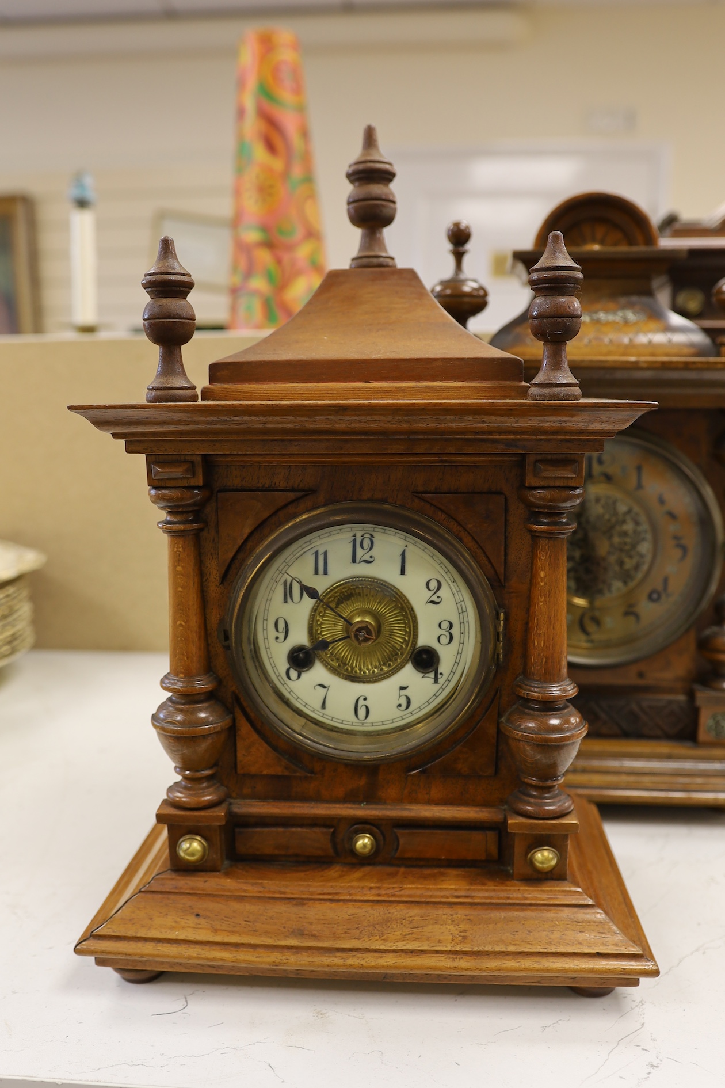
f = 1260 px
estimated depth of the molded wooden edge at (389,959) = 573 mm
depth reading for the point at (246,466) = 611 mm
depth at the clock case at (424,806) = 625 mm
farther of the point at (668,748) and the point at (339,351) = the point at (668,748)
range to the point at (541,700) = 601 mm
